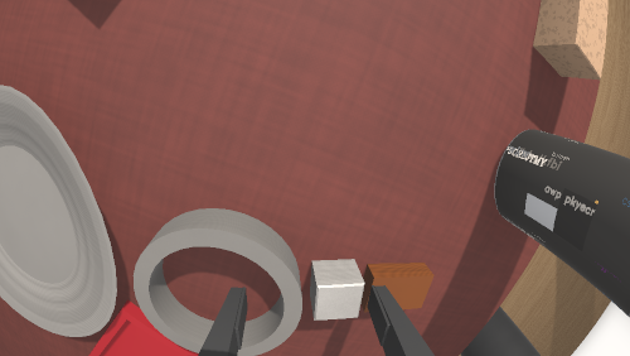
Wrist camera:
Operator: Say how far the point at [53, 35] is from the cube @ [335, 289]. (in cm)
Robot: 22 cm.
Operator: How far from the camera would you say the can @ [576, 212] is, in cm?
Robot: 9 cm.
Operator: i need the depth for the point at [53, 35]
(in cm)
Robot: 10 cm.
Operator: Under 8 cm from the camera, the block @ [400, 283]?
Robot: No.
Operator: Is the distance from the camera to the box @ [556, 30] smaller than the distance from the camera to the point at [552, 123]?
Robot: Yes.
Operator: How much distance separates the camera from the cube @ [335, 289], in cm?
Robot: 14 cm.
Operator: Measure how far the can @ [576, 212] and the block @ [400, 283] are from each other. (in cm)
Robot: 11 cm.
